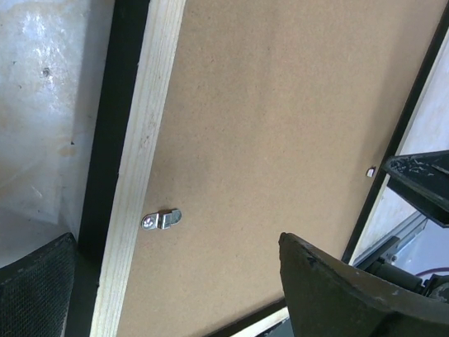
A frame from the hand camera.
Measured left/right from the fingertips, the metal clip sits 8 millimetres to the left.
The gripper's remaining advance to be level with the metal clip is 17 millimetres.
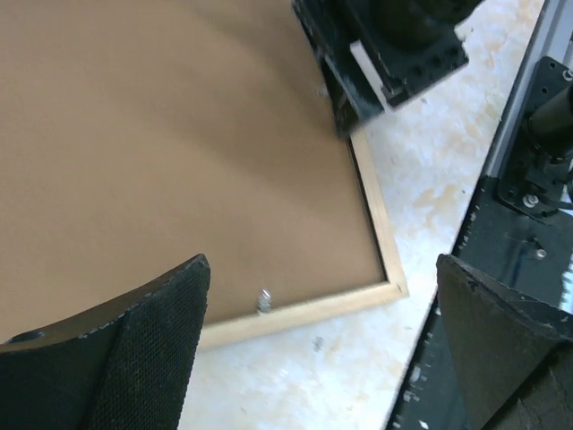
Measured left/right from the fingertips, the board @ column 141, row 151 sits 151 millimetres to the left.
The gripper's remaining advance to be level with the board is 164 millimetres.
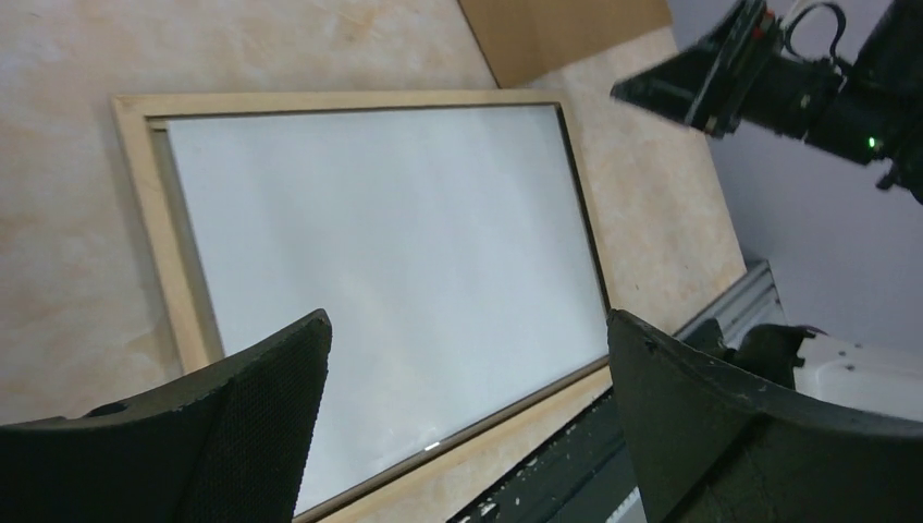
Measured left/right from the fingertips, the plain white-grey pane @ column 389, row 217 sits 73 millimetres to the left.
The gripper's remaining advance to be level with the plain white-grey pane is 222 millimetres.
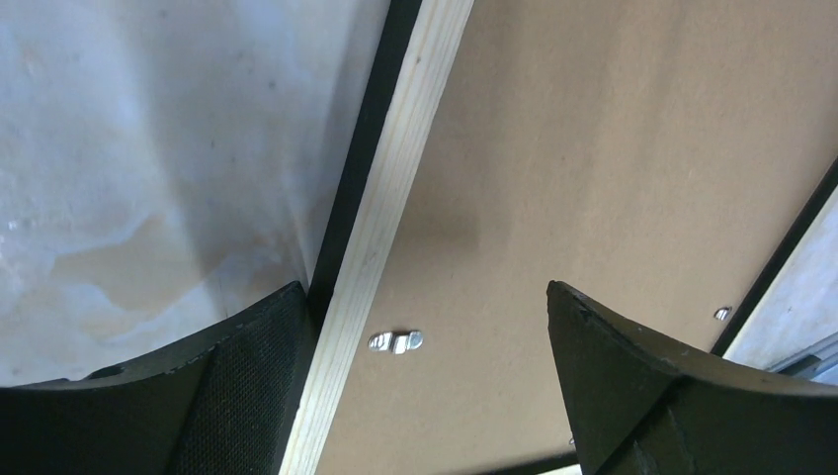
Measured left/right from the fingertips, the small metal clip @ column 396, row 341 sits 12 millimetres to the left.
